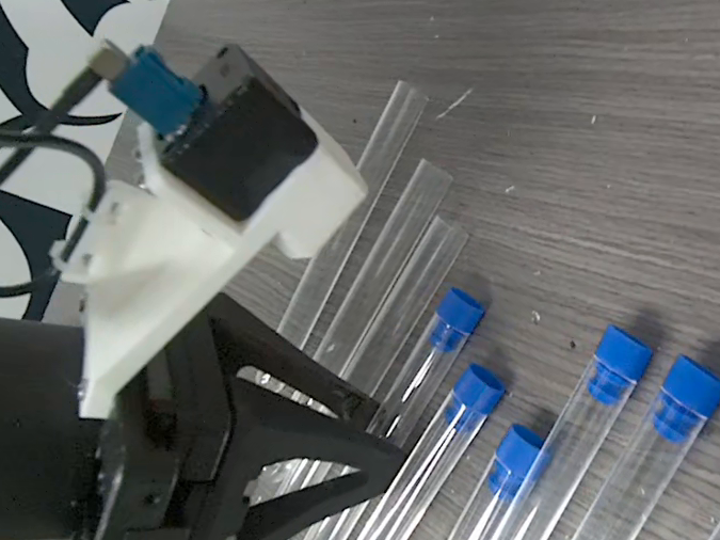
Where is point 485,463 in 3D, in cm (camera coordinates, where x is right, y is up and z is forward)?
(4.6, -6.4, 25.4)

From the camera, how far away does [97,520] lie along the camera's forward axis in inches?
8.74

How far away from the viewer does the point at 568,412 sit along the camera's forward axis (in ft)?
0.755

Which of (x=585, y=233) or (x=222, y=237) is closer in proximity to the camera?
(x=222, y=237)

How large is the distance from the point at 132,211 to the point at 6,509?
3.21 inches

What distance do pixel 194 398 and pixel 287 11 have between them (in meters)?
0.351

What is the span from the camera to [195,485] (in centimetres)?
22.5

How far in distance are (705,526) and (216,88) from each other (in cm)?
16.8

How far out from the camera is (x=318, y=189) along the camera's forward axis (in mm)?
202

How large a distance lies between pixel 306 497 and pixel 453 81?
18.3 cm

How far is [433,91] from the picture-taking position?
13.76 inches

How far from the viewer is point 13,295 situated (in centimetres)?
73.2

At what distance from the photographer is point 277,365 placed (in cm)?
26.9

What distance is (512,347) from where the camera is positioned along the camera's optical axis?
0.260 meters

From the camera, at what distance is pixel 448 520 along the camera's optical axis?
10.27 inches

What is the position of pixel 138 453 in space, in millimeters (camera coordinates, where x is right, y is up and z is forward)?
(-53, -44, 210)

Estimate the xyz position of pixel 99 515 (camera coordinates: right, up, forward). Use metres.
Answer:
(-0.063, -0.060, 0.217)

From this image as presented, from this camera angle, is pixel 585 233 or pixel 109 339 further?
pixel 585 233

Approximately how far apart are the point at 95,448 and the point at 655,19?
0.727 ft
